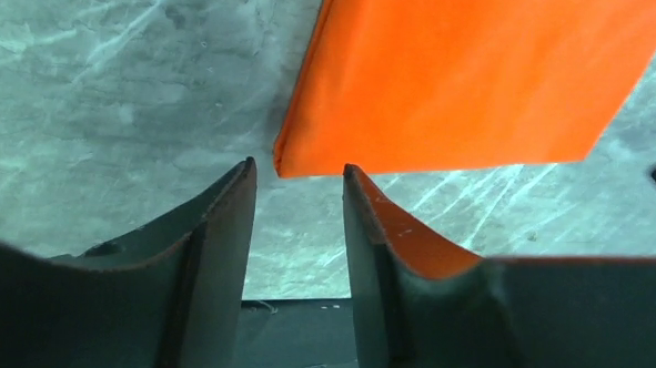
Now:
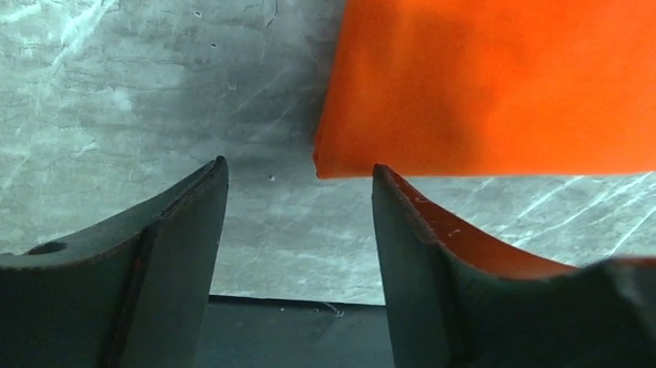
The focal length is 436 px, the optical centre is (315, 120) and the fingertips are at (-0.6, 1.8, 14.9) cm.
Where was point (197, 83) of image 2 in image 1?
[191, 100]
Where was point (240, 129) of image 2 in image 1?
[219, 139]
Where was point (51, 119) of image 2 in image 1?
[57, 131]
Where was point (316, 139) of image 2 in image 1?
[277, 147]
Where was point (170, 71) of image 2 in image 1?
[172, 90]
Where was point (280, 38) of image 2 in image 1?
[261, 65]
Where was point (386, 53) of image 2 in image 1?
[341, 78]
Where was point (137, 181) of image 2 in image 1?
[120, 189]
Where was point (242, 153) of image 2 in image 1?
[217, 161]
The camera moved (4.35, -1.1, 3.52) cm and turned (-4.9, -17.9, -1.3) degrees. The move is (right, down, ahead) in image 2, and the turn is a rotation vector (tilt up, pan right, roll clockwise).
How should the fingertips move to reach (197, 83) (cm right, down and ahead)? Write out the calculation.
Same point in image 1: (191, 100)
Lens distortion: small
Without the rotation = (191, 100) rotated by (4.9, 17.9, 1.3) degrees = (331, 62)
Disparity in x = 331 - 197 = 134 px
Pixels from centre = 331 - 315 = 16 px
Depth = (focal length * move right - pixels from centre * move ahead) / disparity = (436 * 4.35 - 16 * 3.52) / 134 = (1896.6 - 56.32) / 134 = 1840.28 / 134 = 13.7 cm
Right of the camera = (x - centre x) * depth / focal length = (197 - 315) * 13.7 / 436 = -3.7 cm
Down from the camera = (y - centre y) * depth / focal length = (83 - 120) * 13.7 / 436 = -1.2 cm
From the fingertips = (right, down, depth) - fingertips = (-3.7, -1.2, 13.7) - (-0.6, 1.8, 14.9) = (-3.1, -3.0, -1.2) cm
Would closing now pinch that exact spot? no
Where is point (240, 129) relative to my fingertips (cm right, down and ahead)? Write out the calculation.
Same point in image 1: (219, 139)
Lens distortion: small
Without the rotation = (219, 139) rotated by (4.9, 17.9, 1.3) degrees = (357, 101)
Disparity in x = 357 - 240 = 117 px
Pixels from centre = 357 - 315 = 42 px
Depth = (focal length * move right - pixels from centre * move ahead) / disparity = (436 * 4.35 - 42 * 3.52) / 117 = (1896.6 - 147.84) / 117 = 1748.76 / 117 = 14.9 cm
Right of the camera = (x - centre x) * depth / focal length = (240 - 315) * 14.9 / 436 = -2.6 cm
Down from the camera = (y - centre y) * depth / focal length = (129 - 120) * 14.9 / 436 = 0.3 cm
From the fingertips = (right, down, depth) - fingertips = (-2.6, 0.3, 14.9) - (-0.6, 1.8, 14.9) = (-2.0, -1.5, 0.0) cm
Would closing now pinch that exact spot? maybe
